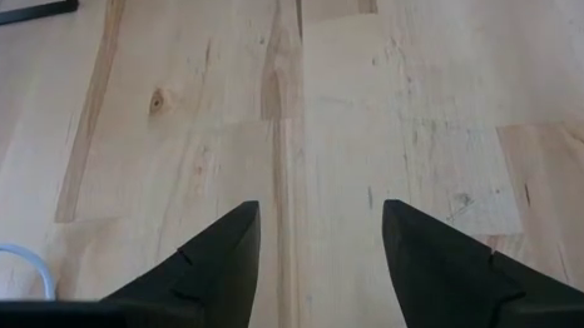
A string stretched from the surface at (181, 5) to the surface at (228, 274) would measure 23 cm.
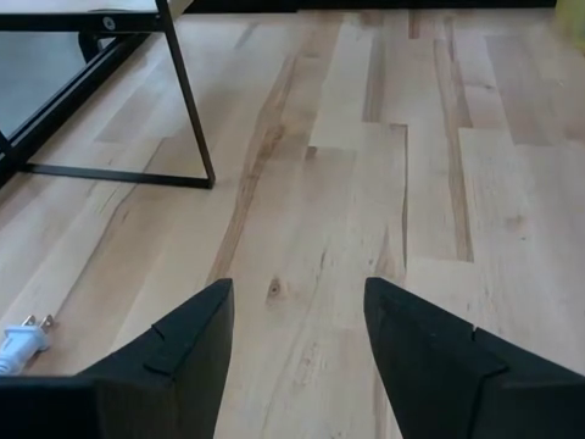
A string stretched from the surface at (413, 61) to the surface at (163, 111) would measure 29 cm.
